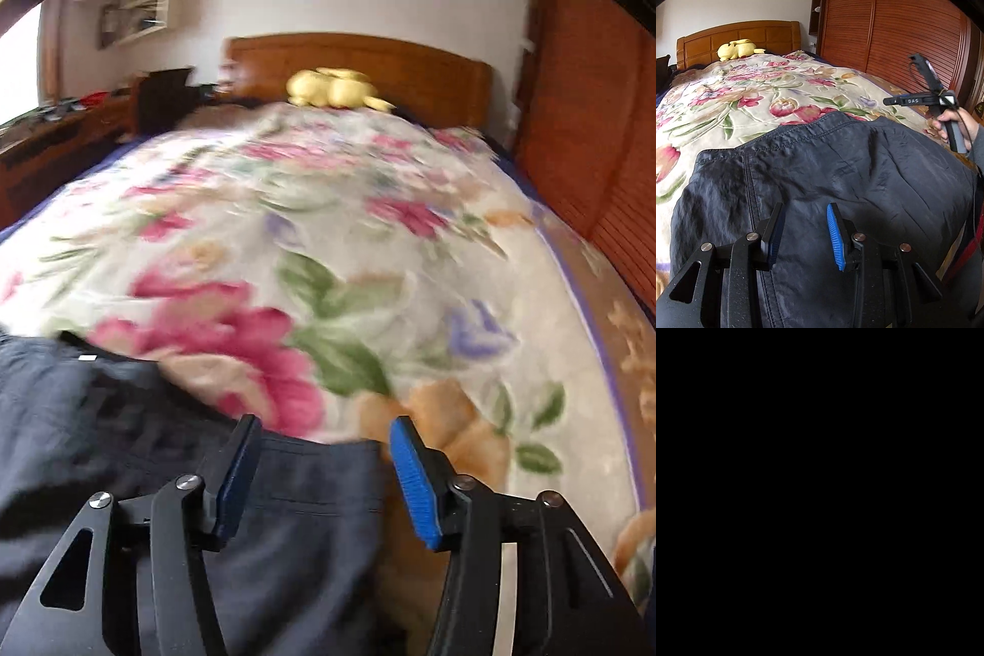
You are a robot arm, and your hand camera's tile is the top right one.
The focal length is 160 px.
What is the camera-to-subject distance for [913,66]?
0.653m

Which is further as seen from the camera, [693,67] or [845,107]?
[693,67]

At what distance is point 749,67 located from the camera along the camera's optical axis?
926mm

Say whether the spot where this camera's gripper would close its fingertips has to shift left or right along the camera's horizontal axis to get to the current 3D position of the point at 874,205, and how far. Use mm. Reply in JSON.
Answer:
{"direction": "right", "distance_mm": 75}

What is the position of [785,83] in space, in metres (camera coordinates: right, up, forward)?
(-0.141, 0.350, 0.598)

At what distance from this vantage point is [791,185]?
0.177 metres

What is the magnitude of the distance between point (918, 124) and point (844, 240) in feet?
1.839

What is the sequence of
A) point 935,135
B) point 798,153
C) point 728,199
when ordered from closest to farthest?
1. point 728,199
2. point 798,153
3. point 935,135

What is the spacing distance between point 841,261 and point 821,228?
2.92 inches

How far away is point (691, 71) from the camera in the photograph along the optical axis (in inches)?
32.93

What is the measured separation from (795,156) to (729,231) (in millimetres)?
135

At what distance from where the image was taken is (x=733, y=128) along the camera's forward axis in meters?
0.329

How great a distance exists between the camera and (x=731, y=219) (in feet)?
0.398

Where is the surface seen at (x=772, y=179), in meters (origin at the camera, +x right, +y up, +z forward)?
(-0.056, -0.018, 0.176)

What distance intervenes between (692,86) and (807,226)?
107.0 centimetres

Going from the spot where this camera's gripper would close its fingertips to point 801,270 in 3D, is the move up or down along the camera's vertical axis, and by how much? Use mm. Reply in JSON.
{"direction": "down", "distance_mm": 44}

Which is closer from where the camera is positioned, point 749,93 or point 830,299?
point 830,299

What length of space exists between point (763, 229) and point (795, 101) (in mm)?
460

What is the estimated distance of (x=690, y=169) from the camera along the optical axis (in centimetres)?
21.2

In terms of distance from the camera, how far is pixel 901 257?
59 mm

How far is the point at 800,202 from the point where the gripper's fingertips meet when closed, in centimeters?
3.1

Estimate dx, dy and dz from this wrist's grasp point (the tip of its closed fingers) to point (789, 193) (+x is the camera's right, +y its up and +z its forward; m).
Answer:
(-0.022, 0.008, 0.039)

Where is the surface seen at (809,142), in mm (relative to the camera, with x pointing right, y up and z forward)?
(-17, 34, 243)

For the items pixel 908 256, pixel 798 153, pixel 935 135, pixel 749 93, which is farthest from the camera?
pixel 749 93

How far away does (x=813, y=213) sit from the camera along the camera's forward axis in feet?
0.491

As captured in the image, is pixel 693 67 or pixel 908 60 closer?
pixel 908 60
